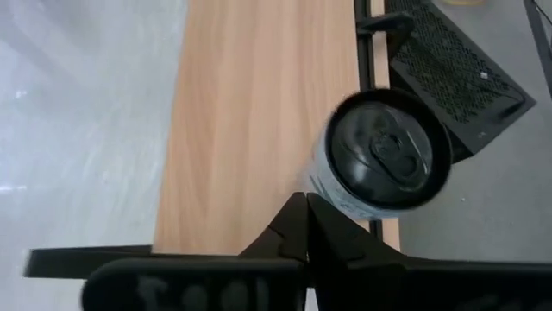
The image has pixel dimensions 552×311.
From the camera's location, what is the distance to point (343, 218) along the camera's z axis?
8.1 centimetres

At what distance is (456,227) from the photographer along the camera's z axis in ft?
3.710

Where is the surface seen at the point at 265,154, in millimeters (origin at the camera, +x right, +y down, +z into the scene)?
(-13, -3, 275)

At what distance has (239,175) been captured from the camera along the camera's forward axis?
26.7 centimetres

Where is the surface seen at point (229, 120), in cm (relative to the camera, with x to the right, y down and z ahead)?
(-5.0, -3.7, 28.4)

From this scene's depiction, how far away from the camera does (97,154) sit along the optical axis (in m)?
0.314

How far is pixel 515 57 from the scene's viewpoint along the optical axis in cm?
142.5

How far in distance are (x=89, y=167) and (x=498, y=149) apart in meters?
1.536

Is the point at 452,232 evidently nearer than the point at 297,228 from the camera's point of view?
No

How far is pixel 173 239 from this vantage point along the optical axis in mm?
245

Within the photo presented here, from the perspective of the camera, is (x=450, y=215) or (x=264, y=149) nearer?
(x=264, y=149)

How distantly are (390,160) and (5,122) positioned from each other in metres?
0.416

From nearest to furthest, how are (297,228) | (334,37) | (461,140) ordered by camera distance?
(297,228) < (334,37) < (461,140)

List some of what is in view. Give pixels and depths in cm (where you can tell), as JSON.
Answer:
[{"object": "can", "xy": [321, 187]}, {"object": "shelf", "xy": [258, 121], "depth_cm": 28.5}]

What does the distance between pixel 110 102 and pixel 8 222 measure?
16.1cm

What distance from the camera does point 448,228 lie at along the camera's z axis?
1127 mm

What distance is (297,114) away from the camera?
0.290 metres
